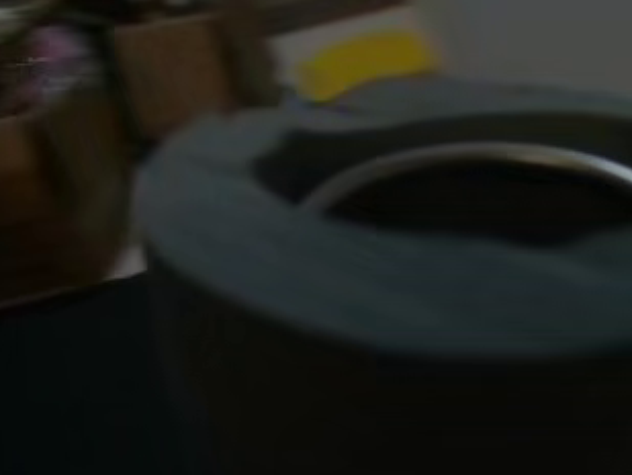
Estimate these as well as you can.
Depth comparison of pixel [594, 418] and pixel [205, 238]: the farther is pixel [205, 238].
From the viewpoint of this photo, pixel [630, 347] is 7.3 centimeters away.
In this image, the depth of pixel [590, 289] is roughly 8.3 centimeters.
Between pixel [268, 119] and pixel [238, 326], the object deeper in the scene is pixel [268, 119].
